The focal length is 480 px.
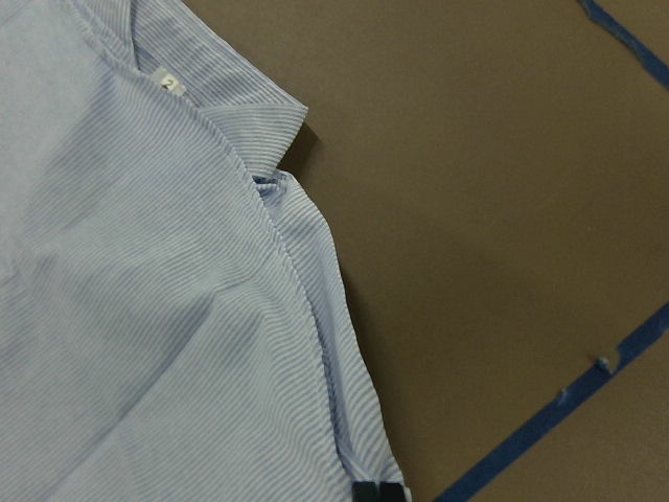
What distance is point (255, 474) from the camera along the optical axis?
0.777 feet

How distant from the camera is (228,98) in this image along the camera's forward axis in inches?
11.83

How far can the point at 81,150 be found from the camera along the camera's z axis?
30.1cm

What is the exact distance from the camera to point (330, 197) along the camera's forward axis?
0.931 ft

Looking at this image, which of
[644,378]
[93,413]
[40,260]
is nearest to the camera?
[644,378]

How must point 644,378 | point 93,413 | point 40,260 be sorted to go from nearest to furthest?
point 644,378, point 93,413, point 40,260

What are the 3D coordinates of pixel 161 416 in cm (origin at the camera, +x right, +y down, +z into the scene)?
(-9.4, 9.0, 25.9)

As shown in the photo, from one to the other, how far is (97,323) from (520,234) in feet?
0.79

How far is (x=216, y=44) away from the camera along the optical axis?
309mm

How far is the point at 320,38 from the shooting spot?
302 millimetres

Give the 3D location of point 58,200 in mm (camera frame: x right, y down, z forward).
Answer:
(-171, -30, 297)

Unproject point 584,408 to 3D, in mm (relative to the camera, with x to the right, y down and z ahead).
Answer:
(127, 81, 246)

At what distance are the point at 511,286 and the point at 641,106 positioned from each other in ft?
0.41

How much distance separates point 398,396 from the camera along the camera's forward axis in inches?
10.22

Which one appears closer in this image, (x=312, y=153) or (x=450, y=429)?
(x=450, y=429)

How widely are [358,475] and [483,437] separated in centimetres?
8.1

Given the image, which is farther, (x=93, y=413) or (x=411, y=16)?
(x=411, y=16)

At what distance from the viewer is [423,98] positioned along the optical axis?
0.939 ft

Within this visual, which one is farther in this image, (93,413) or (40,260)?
(40,260)

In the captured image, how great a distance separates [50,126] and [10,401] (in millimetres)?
169

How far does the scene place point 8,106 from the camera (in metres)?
0.31

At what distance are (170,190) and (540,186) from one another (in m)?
0.21
